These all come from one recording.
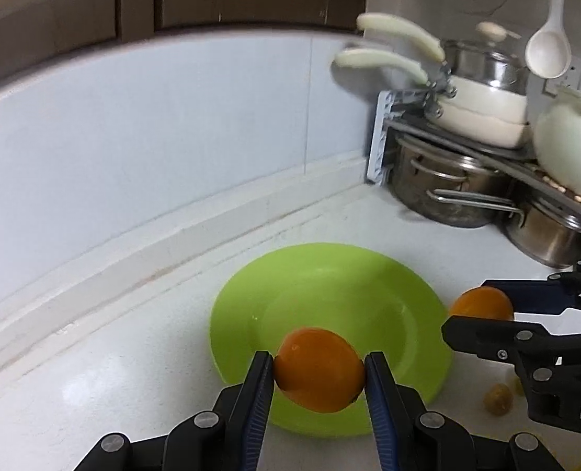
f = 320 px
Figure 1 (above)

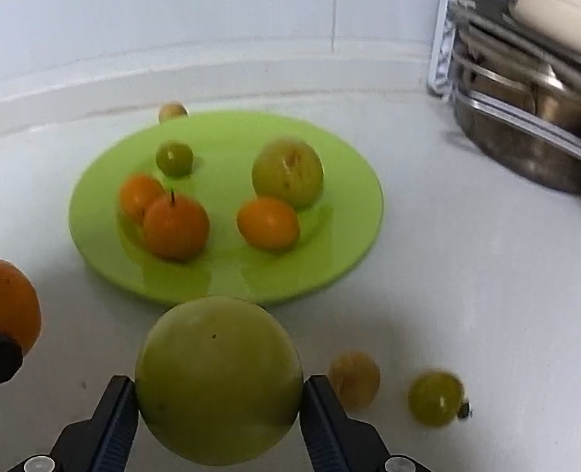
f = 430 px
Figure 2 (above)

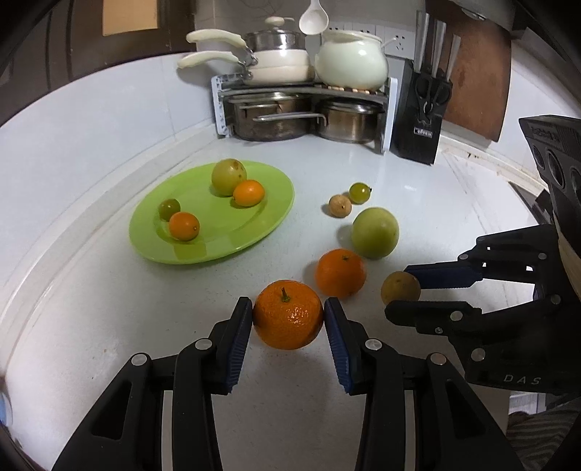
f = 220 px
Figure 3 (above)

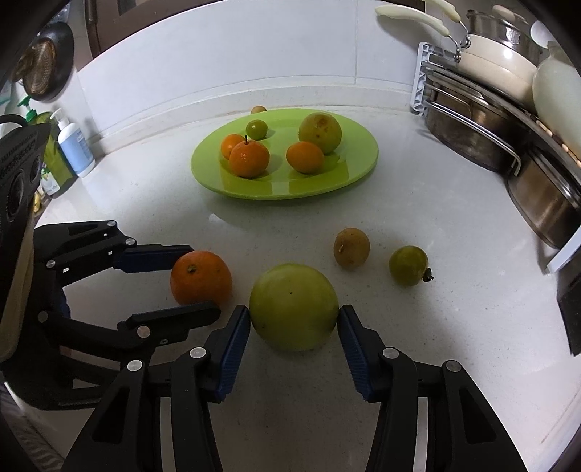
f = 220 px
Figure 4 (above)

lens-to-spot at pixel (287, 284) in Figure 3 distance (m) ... 0.122
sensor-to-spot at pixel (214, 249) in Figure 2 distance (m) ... 0.263
